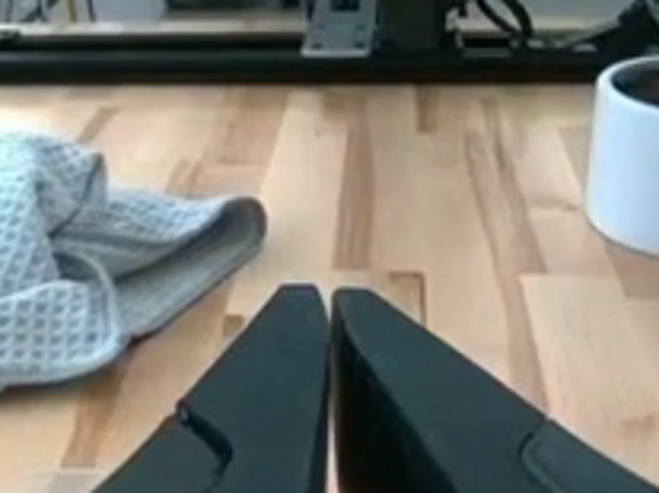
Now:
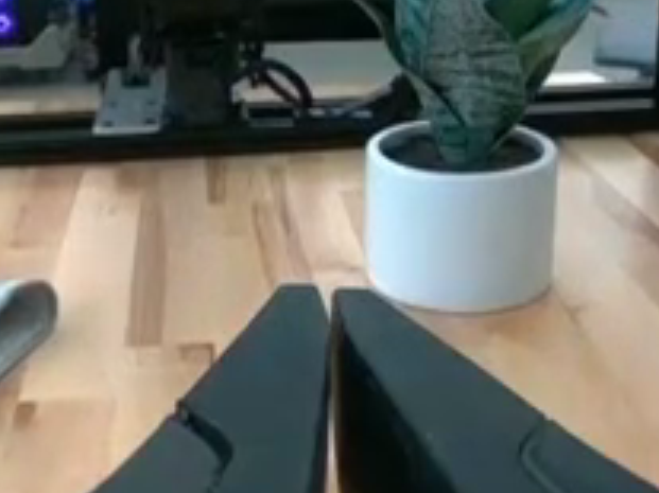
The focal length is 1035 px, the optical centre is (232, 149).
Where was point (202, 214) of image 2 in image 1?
[411, 143]
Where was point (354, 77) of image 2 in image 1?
[578, 10]
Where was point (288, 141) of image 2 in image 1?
[504, 73]
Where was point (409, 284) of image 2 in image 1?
[635, 227]
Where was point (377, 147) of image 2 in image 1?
[608, 81]
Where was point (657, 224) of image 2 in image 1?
out of view
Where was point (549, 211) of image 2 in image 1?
out of view
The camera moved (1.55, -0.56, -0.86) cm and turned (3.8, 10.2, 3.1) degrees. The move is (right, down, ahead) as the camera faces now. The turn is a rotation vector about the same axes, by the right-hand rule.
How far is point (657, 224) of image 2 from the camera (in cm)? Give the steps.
In image 1: out of view, so can't triangulate
Depth ≈ 60.5 cm
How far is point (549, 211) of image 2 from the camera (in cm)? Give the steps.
In image 1: out of view, so can't triangulate
Depth ≈ 52.1 cm
